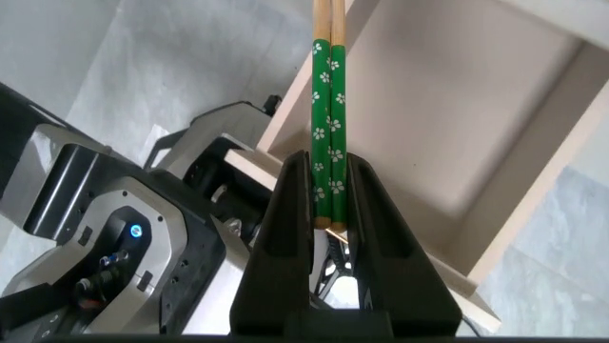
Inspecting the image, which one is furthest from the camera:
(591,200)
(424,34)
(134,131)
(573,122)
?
(134,131)

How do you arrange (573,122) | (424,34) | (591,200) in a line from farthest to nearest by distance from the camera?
1. (591,200)
2. (424,34)
3. (573,122)

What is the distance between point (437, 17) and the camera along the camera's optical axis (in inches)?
20.09

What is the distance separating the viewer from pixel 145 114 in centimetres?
104.8

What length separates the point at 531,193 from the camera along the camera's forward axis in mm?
377

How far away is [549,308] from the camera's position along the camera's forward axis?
78.9 centimetres

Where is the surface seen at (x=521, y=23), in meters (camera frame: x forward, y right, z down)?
(0.484, 0.337, -0.227)

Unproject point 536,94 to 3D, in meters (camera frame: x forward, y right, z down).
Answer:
(0.484, 0.359, -0.116)

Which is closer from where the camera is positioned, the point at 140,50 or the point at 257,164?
the point at 257,164

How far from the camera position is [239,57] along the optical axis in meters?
0.946

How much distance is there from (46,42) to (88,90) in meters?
0.208

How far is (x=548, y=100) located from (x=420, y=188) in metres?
0.226

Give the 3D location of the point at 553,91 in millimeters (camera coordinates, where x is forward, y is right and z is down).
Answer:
(465, 370, -115)

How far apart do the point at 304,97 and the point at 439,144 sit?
0.252m

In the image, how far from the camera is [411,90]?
1.753 ft

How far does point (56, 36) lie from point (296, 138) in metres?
0.884

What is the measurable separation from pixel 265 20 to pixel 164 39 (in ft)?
1.125

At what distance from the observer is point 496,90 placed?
1.635ft

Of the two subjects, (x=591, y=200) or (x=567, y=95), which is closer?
(x=567, y=95)

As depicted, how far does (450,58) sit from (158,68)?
879mm

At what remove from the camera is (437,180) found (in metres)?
0.540

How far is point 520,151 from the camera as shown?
18.14 inches

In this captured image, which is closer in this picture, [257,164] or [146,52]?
[257,164]
